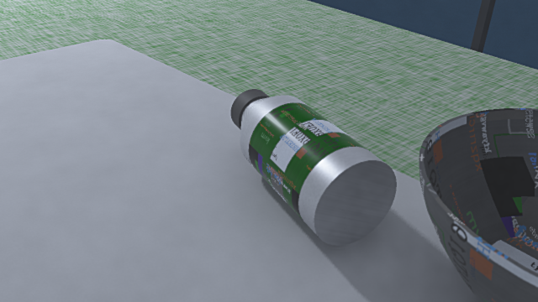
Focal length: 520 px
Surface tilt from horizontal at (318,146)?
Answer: about 23 deg
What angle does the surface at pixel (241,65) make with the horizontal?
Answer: about 0 deg
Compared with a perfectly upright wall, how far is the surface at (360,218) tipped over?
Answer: about 0 deg
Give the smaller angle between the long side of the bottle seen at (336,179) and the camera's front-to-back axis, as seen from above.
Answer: about 29 deg
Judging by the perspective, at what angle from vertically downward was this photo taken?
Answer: about 60 deg
